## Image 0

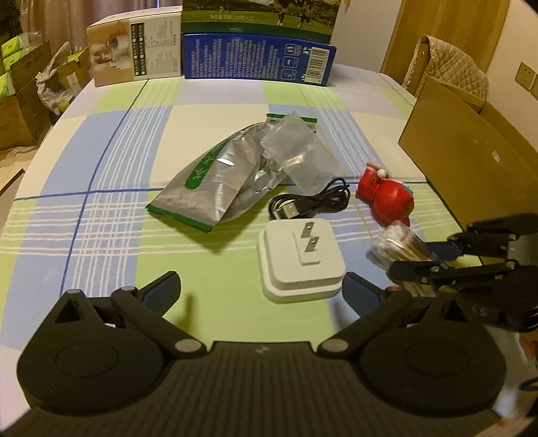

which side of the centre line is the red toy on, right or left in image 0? Right
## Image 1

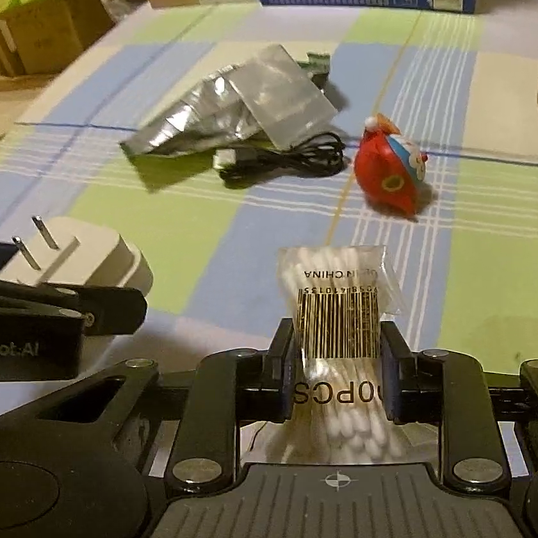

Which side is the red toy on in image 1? Right
